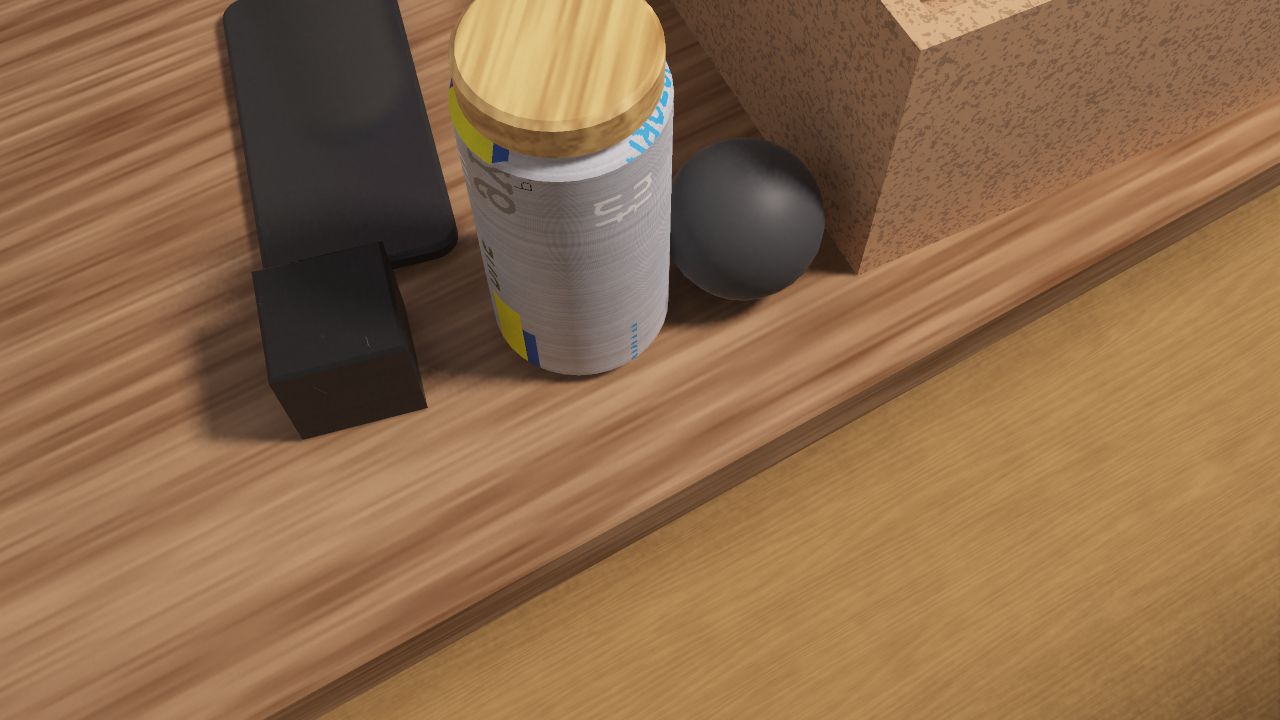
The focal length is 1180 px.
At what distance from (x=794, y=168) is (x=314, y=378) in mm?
176

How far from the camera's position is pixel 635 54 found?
319mm

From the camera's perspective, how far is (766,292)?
0.417 metres

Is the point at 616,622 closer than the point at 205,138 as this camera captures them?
No

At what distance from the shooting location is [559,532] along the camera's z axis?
400 millimetres

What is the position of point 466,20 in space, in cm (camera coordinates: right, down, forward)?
(-4.8, -9.3, 32.6)

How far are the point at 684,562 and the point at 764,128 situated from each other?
933 millimetres

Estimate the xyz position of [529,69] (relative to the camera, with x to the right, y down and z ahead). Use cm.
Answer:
(-3.0, -7.8, 31.7)

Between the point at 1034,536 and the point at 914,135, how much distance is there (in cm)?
108.4

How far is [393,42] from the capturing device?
496 mm

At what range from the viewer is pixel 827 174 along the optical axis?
43.7 cm

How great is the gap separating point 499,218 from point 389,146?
141mm

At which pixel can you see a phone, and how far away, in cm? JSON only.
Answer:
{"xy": [335, 131], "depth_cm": 47.4}

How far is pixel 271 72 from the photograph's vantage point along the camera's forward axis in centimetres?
48.9

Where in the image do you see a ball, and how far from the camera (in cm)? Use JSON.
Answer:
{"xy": [745, 218], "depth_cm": 39.7}

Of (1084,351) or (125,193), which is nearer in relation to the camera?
(125,193)

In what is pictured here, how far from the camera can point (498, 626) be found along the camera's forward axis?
1.317 m

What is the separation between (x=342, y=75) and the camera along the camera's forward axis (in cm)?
48.8
